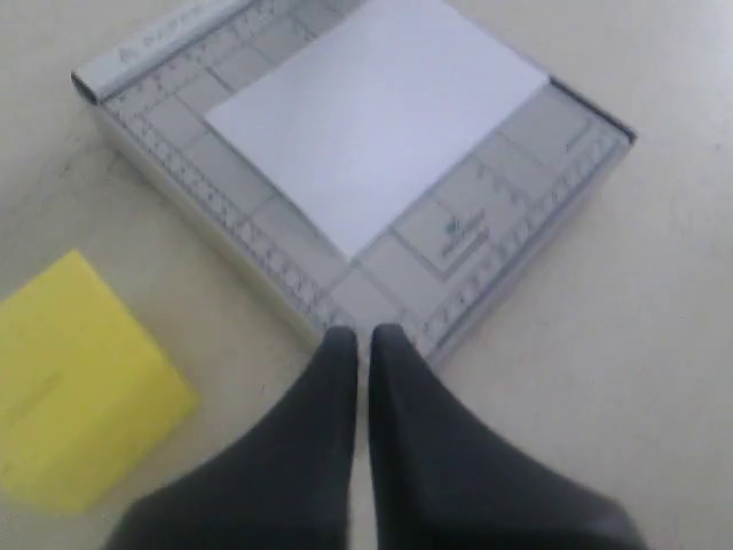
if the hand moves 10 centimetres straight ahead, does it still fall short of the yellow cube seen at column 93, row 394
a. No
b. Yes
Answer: a
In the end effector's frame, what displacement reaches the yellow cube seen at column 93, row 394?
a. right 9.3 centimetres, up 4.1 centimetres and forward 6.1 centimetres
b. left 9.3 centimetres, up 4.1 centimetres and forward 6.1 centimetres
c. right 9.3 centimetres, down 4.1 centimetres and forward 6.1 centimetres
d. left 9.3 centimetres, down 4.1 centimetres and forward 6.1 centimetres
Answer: d
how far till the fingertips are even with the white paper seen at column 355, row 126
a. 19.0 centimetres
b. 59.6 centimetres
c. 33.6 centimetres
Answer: a
